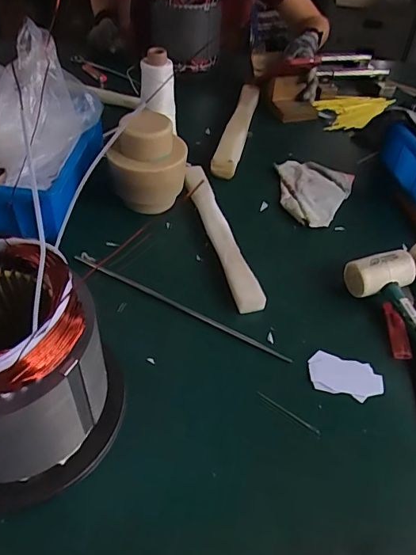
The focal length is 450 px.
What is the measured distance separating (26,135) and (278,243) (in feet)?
1.234

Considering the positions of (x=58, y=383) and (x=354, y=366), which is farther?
(x=354, y=366)

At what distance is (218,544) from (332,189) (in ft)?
1.780

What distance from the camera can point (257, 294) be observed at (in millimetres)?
540

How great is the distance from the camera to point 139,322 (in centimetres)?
52.5

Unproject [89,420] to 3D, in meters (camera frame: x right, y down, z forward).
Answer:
(-0.101, 0.122, 0.380)

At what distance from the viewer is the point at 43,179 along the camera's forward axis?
1.893ft

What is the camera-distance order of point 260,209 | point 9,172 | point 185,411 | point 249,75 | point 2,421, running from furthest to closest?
point 249,75, point 260,209, point 9,172, point 185,411, point 2,421

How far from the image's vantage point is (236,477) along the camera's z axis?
412 millimetres

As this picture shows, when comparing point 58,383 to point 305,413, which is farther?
point 305,413

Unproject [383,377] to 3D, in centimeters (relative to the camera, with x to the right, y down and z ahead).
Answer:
(19.2, 11.0, 49.2)

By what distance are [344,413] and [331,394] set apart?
2.2cm

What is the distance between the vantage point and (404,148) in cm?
74.2

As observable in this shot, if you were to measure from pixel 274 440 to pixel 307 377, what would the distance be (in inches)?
3.24

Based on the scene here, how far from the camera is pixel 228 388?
474mm

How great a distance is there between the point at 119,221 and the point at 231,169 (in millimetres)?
201

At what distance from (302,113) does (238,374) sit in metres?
0.623

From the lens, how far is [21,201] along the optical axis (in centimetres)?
57.0

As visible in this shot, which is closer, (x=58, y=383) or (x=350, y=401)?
(x=58, y=383)

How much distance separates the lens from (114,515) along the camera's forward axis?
380mm

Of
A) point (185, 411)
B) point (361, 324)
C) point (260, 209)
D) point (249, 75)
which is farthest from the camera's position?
point (249, 75)

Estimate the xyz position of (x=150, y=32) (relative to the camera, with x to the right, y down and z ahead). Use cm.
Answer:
(-12.6, -54.2, 98.7)

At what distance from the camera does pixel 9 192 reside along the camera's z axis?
0.560m
